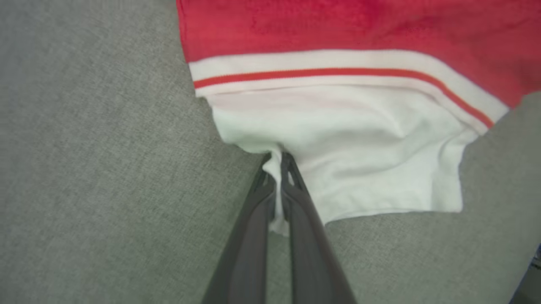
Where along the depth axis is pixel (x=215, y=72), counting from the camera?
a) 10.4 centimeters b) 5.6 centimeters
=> a)
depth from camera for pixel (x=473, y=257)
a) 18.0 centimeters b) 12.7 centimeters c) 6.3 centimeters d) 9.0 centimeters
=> b)
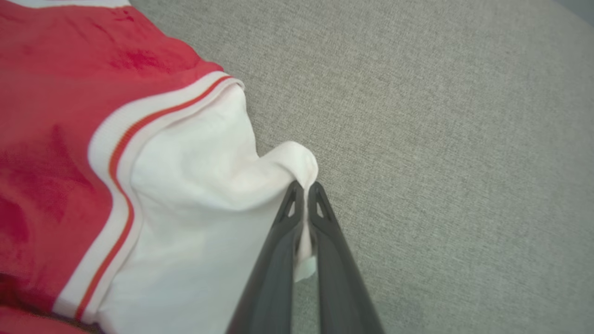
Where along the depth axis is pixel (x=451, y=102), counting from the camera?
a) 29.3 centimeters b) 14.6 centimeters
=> b)
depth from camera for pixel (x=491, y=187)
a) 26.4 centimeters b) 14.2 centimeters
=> b)
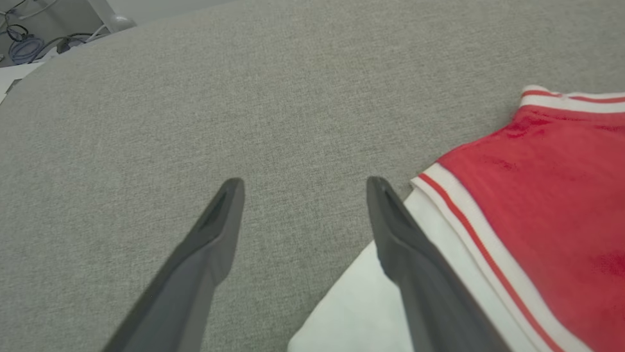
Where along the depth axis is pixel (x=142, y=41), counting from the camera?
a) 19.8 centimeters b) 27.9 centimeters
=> b)
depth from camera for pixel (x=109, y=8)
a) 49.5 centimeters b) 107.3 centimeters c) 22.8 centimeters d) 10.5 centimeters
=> a)
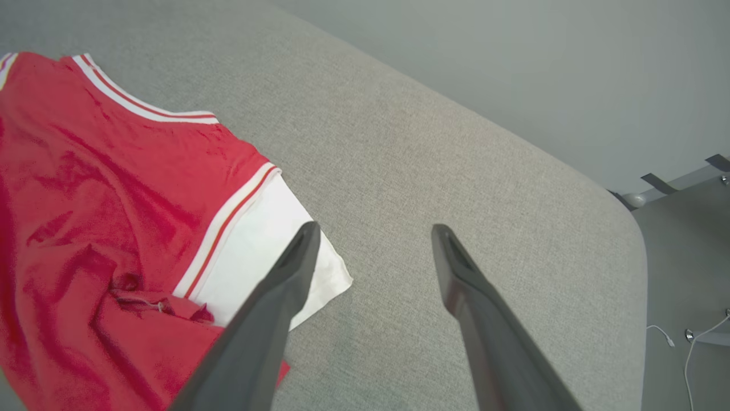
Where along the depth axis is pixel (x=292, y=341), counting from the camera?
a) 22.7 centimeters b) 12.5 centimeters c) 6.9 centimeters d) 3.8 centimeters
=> a)
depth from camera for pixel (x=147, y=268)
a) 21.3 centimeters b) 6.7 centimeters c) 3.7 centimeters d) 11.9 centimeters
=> a)
